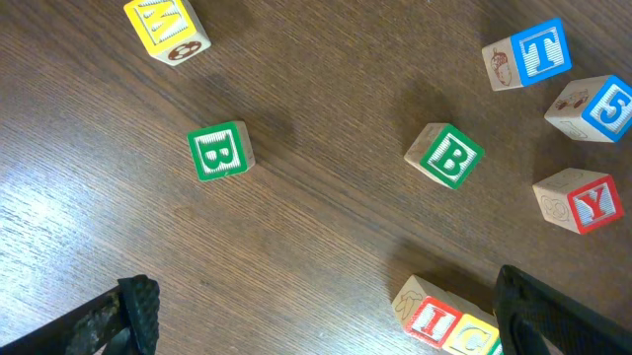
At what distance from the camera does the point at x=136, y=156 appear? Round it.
Around 22 cm.
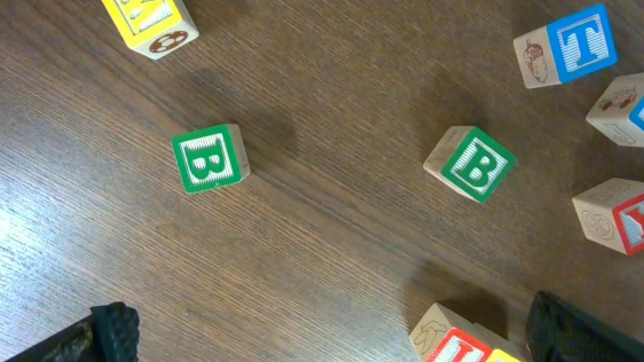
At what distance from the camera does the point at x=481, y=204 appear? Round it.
Around 23 cm.
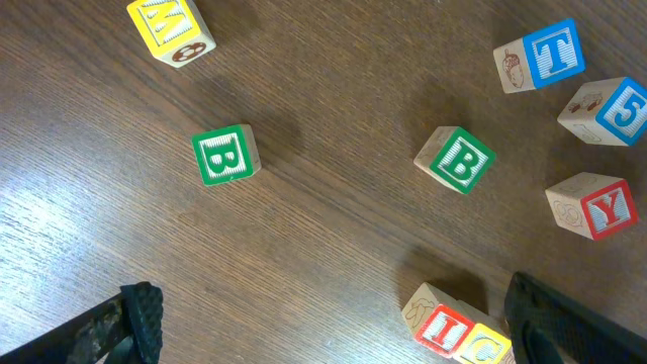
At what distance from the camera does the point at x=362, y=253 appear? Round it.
Around 23 cm.
